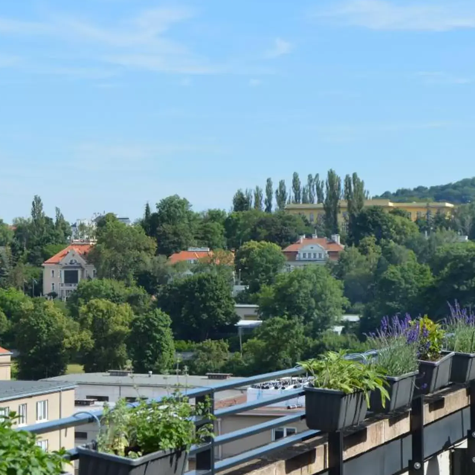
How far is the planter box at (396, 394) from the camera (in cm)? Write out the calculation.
Edge pixels: (369, 394), (413, 394)
Real size ≈ 22.6 cm
Apparent size = 413 − 369 = 44 px
Focal length ≈ 1190 px
Depth = focal length × real size / apparent size = 1190 × 22.6 / 44 = 611.2 cm
